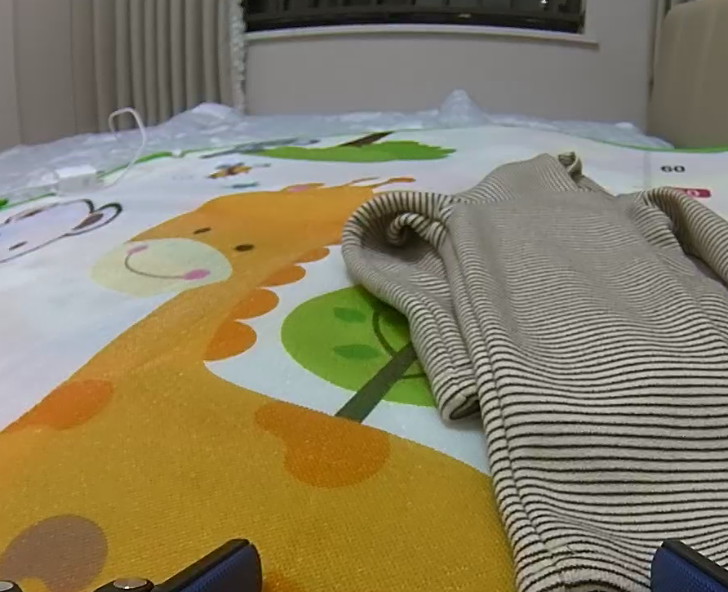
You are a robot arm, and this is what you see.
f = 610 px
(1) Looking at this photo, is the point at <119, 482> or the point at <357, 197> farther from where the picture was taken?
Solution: Between the point at <119, 482> and the point at <357, 197>, the object deeper in the scene is the point at <357, 197>.
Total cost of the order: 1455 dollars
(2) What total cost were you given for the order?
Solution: 1455 dollars
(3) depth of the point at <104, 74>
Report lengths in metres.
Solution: The camera depth at the point at <104, 74> is 2.189 m.
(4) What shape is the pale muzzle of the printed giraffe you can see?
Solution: Roughly oval
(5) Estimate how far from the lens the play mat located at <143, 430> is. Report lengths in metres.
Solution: The play mat located at <143, 430> is at a depth of 0.213 m.
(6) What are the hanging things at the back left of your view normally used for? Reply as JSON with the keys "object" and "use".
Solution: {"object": "curtains", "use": "covering a window to block light and give privacy"}
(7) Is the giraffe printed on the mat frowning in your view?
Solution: No, it's smiling.
